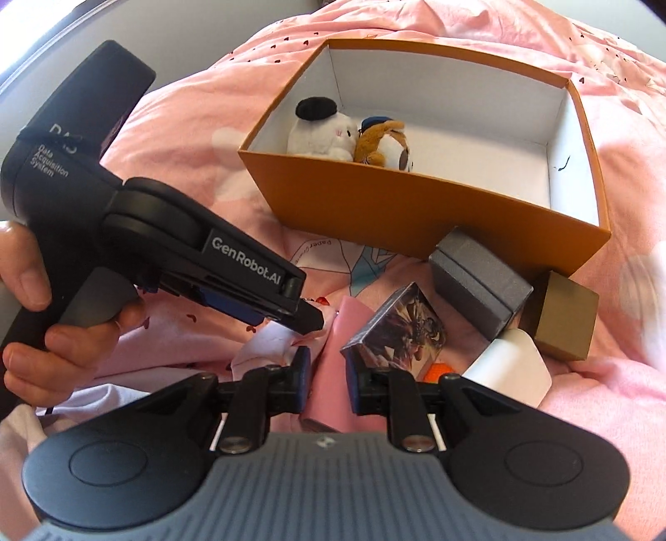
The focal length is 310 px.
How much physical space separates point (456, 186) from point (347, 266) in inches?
5.34

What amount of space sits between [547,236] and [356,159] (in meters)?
0.176

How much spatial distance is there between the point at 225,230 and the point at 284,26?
0.693 meters

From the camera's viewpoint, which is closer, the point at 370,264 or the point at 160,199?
the point at 160,199

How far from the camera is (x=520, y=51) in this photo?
36.9 centimetres

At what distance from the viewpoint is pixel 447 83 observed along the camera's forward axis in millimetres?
287

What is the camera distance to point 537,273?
216 millimetres

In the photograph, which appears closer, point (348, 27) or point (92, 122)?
point (92, 122)

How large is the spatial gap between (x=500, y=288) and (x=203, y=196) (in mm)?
268

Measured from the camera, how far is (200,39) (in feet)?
3.328

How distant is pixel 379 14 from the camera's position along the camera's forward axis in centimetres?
47.6

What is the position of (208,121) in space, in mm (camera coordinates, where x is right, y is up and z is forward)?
(-127, 167, 280)

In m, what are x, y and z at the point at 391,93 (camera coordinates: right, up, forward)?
(0.077, 0.232, 0.332)

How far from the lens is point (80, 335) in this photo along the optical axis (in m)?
0.099

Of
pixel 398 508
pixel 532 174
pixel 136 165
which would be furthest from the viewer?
pixel 532 174

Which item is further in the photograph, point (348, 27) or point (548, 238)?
point (348, 27)

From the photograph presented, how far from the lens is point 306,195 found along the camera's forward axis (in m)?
0.247

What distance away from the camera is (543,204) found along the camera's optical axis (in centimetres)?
27.2

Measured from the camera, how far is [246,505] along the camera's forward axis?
0.040 m

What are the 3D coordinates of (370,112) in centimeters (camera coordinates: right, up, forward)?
(5.4, 21.8, 36.4)

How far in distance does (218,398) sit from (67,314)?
0.252 ft

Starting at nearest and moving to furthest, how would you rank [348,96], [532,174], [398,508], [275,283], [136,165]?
[398,508] → [275,283] → [136,165] → [532,174] → [348,96]

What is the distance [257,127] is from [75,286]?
19.5 centimetres
